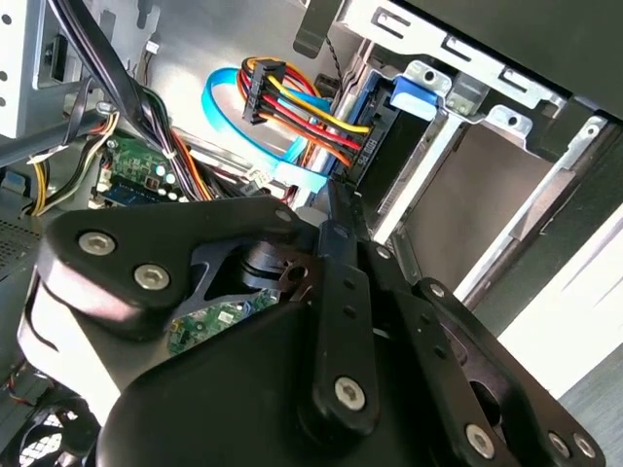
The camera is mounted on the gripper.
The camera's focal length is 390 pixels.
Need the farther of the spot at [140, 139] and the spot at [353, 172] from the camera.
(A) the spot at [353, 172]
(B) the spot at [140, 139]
B
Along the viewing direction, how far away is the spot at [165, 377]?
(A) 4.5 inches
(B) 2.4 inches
B
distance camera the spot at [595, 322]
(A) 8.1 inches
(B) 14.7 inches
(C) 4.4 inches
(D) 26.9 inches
B
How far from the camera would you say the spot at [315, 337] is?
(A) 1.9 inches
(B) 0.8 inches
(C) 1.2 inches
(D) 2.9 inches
D
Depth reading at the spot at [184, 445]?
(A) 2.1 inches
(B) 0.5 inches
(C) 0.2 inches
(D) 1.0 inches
A
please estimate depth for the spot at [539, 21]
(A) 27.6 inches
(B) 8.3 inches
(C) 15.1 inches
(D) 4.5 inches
D
